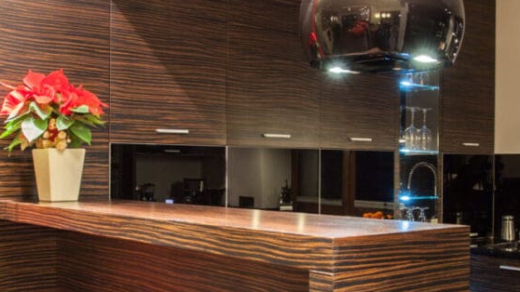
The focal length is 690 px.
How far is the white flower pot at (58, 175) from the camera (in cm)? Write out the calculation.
Edges: (31, 152), (86, 152)
True size ≈ 19.3 cm
Size in the image = 86 − 31 = 55 px
Distance from the camera = focal length × true size ÷ size in the image = 690 × 19.3 ÷ 55 = 242.1 cm
